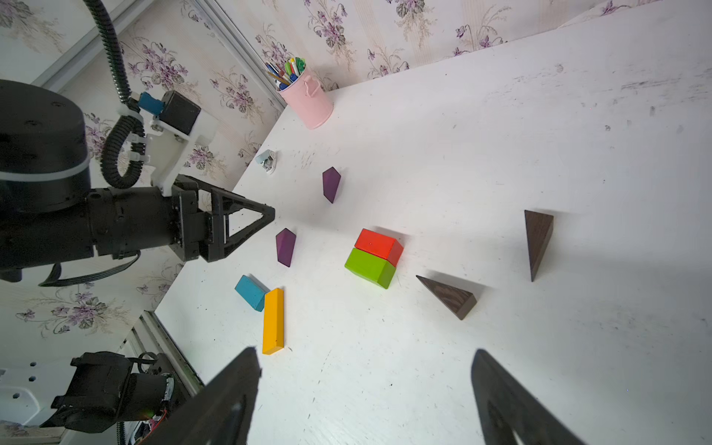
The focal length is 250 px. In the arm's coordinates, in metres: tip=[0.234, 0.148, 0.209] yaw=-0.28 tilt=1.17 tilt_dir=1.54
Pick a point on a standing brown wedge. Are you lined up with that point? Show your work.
Standing brown wedge: at (538, 239)
Where the gripper would land if lowered vertically: (465, 397)
Gap right in the picture ≈ 0.104 m
Gap up in the picture ≈ 0.120 m
Picture right, in the arm's axes = (cos(yaw), sin(yaw)) = (cos(-0.28), sin(-0.28)) = (0.961, -0.276)
Picture up, in the arm's axes = (-sin(yaw), cos(yaw)) = (0.276, 0.961)
Move = gap right × picture right + gap up × picture up = 0.104 × (0.961, -0.276) + 0.120 × (0.276, 0.961) = (0.133, 0.087) m
Goal = tip + move = (0.234, 0.148) + (0.133, 0.087) = (0.367, 0.235) m
Length of the move = √(0.133² + 0.087²) = 0.159 m
Lined up (within 0.02 m)? 0.159 ≥ 0.02, so no
